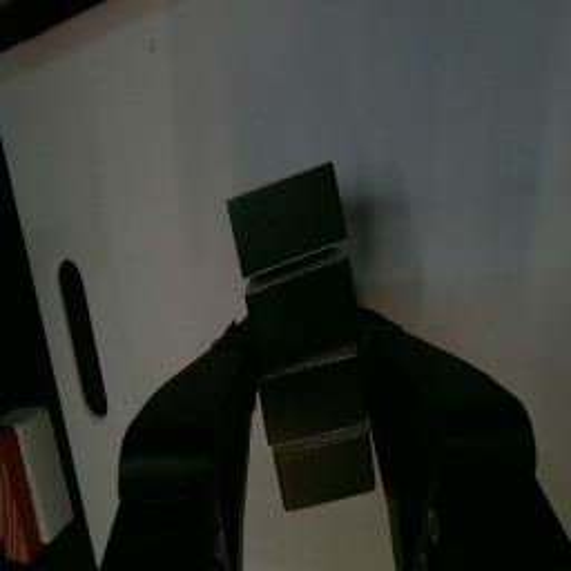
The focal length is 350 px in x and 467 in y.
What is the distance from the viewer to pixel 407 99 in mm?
133

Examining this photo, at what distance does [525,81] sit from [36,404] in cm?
29.8

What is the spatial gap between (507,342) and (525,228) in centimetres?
3.3

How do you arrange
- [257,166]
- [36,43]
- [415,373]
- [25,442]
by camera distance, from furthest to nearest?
[25,442], [36,43], [257,166], [415,373]

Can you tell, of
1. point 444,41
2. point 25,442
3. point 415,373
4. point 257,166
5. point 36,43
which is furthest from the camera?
point 25,442

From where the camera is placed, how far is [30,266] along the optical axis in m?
0.212

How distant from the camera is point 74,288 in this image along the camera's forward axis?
20.3 cm

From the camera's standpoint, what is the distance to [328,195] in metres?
0.100

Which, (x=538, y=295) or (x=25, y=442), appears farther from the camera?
(x=25, y=442)

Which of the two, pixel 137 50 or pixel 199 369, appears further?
pixel 137 50

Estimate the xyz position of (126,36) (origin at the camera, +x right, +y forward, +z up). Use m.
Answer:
(-0.078, 0.167, 0.090)

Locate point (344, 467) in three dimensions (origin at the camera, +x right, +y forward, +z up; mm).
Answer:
(18, 109, -43)

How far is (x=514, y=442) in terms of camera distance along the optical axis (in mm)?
70

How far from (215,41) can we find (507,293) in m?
0.144

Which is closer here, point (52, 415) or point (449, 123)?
point (449, 123)

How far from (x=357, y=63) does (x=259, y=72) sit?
42 millimetres

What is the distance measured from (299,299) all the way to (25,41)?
196mm

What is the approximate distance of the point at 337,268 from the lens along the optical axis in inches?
3.99

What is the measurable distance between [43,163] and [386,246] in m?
0.191

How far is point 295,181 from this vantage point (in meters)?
0.100

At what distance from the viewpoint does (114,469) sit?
0.215m

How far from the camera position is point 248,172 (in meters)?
0.158

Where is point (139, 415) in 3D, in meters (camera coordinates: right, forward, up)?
(-0.033, 0.078, -0.022)
